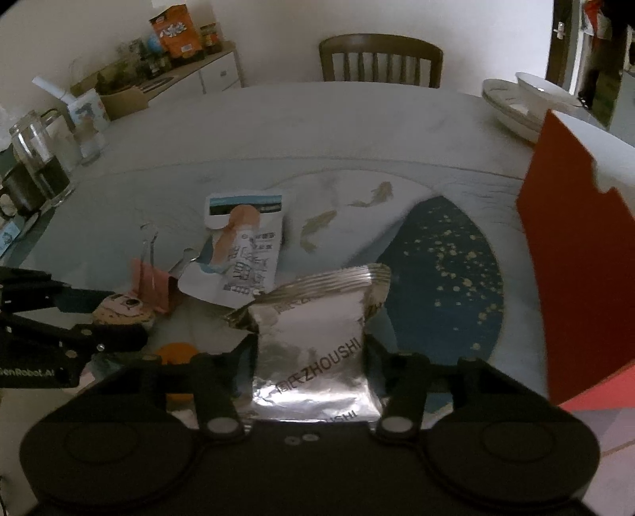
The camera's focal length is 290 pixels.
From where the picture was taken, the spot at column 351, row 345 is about 0.123 m away.
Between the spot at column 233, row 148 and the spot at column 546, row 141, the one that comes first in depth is the spot at column 546, row 141.
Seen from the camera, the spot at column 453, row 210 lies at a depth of 0.241 m.
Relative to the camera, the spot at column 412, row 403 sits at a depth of 0.064 m.
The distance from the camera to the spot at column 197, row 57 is 0.829 m.
